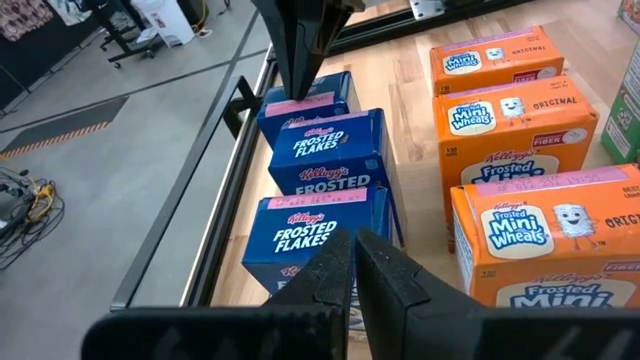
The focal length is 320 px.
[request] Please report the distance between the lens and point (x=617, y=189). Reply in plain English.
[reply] About 12 cm.
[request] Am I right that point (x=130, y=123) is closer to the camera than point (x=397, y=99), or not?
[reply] No.
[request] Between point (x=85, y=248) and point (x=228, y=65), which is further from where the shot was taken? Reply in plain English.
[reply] The farther one is point (x=228, y=65).
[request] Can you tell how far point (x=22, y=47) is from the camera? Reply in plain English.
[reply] Looks like 429 cm.
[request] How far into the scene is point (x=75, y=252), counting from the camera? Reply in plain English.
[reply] Its depth is about 192 cm.
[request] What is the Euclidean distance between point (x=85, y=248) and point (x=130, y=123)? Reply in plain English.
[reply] roughly 134 cm
